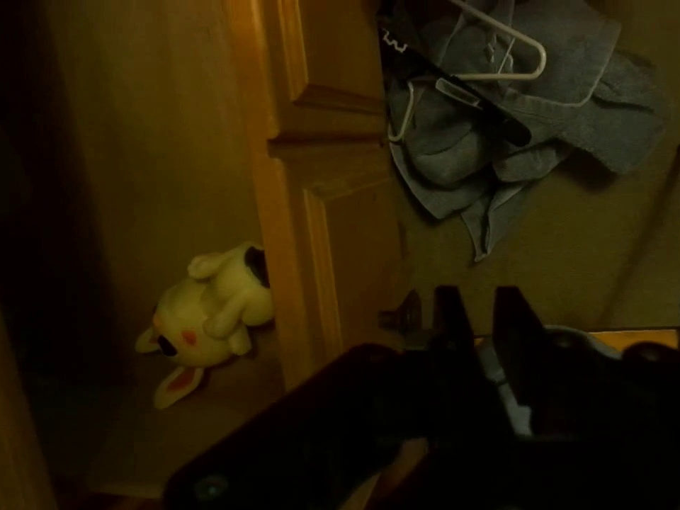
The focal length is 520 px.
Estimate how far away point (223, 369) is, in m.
0.36
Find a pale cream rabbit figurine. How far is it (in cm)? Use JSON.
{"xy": [217, 302], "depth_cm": 30.2}
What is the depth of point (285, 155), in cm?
20.0
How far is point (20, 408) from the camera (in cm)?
22.9
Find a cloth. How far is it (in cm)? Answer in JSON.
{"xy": [592, 107], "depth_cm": 69.1}
